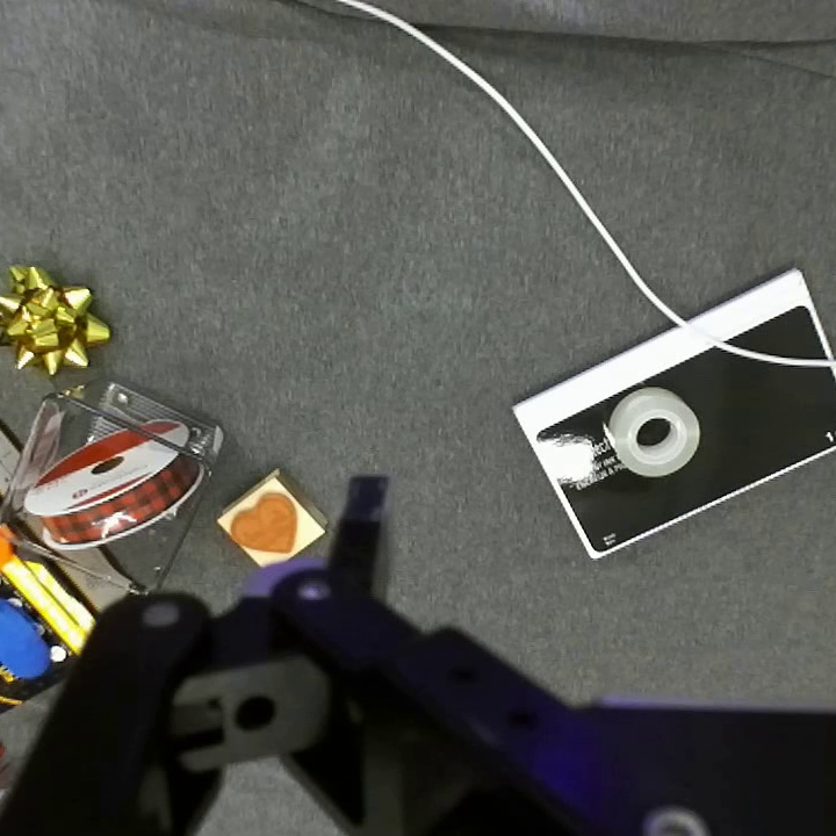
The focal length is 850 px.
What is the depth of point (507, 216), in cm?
51.6
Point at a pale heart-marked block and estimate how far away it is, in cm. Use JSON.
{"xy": [273, 524], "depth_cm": 55.6}
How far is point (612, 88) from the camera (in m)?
0.493
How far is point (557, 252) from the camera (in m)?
0.524
